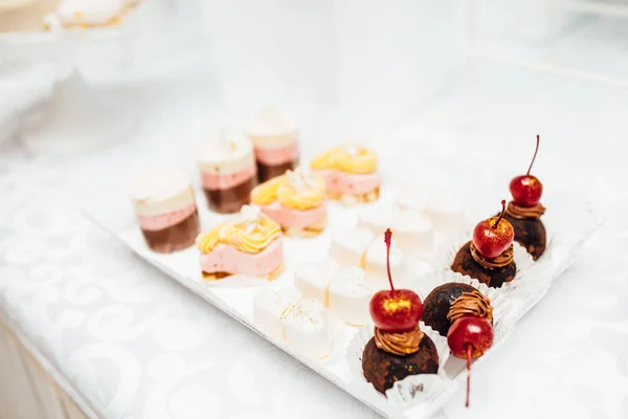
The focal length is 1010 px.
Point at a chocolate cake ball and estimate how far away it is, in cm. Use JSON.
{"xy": [398, 364], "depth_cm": 49.4}
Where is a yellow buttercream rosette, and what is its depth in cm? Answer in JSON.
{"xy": [241, 235], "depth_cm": 60.3}
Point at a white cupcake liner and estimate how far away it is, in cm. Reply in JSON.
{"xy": [404, 387], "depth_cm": 48.8}
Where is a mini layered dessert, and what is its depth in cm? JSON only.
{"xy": [396, 338], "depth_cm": 49.1}
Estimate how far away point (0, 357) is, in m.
0.701
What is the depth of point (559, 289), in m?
0.584
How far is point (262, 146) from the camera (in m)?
0.707
